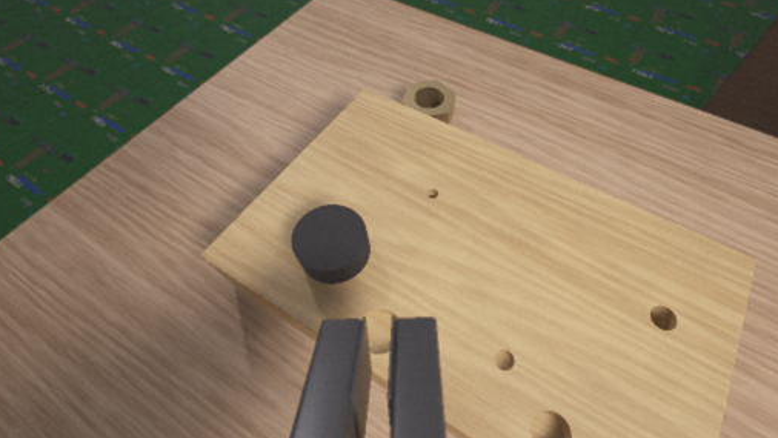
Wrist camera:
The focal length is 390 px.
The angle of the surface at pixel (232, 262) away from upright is 90 deg.
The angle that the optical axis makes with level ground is 58 deg.
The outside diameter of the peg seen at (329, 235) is 3 centimeters.
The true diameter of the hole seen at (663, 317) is 1 centimeter.
